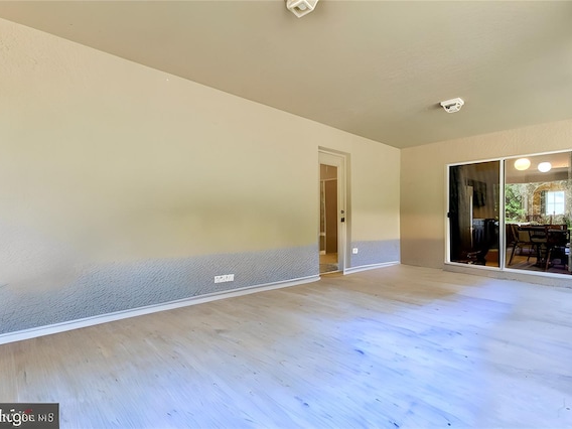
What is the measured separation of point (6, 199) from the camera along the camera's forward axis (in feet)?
7.44

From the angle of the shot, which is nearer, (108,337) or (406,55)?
(108,337)

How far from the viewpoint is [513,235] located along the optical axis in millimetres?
5058

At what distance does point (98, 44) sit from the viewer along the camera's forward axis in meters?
2.64

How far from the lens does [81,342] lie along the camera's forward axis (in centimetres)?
225

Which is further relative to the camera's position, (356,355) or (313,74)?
(313,74)

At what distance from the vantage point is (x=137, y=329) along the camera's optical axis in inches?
100

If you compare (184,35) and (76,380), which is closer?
(76,380)

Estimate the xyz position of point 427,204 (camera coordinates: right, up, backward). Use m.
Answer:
(2.89, 0.20, -6.02)

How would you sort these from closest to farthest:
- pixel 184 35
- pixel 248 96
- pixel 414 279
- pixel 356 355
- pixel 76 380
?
pixel 76 380 < pixel 356 355 < pixel 184 35 < pixel 248 96 < pixel 414 279

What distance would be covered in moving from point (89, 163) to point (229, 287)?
6.73ft

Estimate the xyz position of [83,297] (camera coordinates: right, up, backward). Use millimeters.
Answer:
(-1870, -765, -2586)

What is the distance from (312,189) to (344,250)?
1.45 m

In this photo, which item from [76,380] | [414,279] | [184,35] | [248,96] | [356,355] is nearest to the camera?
[76,380]

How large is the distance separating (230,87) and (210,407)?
3.24 metres

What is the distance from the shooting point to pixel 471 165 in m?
5.47

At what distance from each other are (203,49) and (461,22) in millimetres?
2212

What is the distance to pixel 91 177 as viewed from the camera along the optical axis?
8.74 ft

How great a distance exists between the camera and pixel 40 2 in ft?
6.93

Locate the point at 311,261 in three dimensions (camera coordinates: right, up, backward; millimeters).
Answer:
(405, -751, -4639)

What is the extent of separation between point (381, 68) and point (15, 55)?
10.9 ft

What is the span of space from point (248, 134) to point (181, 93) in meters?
0.96

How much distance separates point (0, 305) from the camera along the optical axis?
7.30 feet
